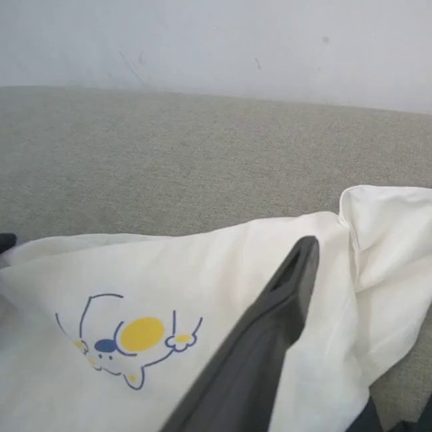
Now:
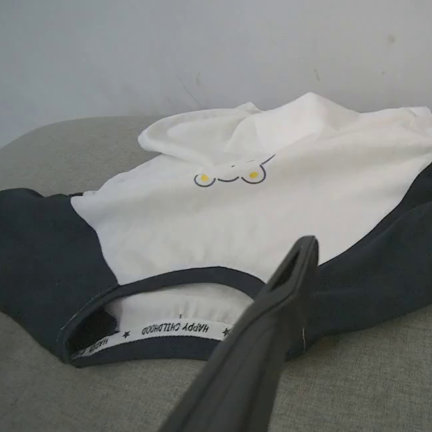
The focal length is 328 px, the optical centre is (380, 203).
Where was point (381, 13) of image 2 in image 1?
[316, 17]
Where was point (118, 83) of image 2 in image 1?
[56, 53]
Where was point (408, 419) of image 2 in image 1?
hidden
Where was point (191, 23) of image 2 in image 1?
[137, 4]
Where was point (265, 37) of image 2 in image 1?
[209, 25]
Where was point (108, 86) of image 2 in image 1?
[45, 55]
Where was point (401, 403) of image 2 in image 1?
hidden
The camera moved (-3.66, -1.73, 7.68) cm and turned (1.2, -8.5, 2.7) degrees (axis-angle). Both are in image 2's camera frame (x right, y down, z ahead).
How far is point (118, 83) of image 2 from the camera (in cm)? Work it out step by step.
In image 1: (56, 53)
Lens distortion: too large to triangulate
Depth ≈ 61.8 cm
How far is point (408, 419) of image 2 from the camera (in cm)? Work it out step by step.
In image 1: hidden, so can't triangulate
Depth ≈ 16.4 cm
